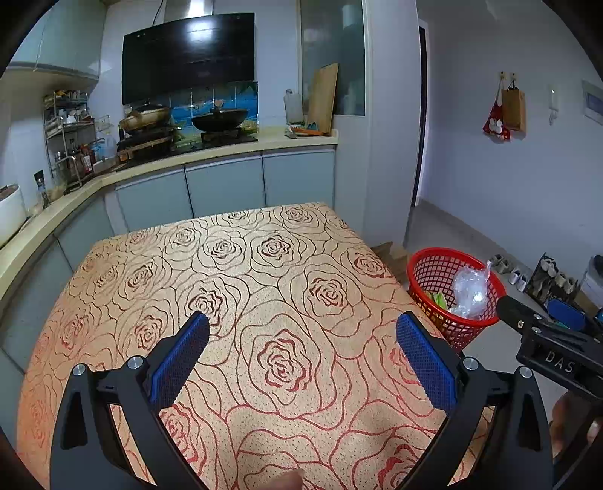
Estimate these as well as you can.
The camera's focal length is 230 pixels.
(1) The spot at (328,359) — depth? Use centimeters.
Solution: 23.0cm
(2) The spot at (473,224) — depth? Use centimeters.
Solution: 169.9cm
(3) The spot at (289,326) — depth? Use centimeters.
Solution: 27.0cm
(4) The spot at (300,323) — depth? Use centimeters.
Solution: 27.3cm
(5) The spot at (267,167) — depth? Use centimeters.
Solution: 103.1cm
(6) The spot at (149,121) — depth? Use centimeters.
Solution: 84.4cm
